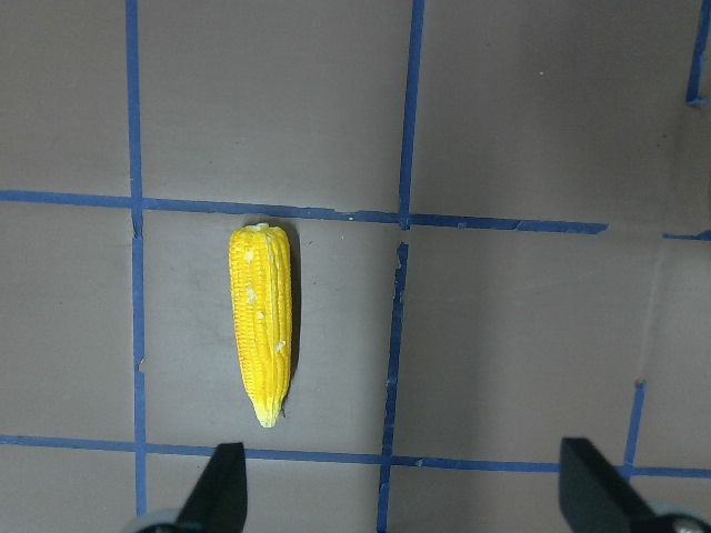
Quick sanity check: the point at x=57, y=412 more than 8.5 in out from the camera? yep
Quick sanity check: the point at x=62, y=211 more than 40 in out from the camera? nope
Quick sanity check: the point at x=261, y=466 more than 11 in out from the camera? yep
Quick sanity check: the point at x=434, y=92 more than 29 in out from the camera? nope
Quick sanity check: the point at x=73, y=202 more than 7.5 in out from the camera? yep
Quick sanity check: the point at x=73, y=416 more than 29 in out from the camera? nope
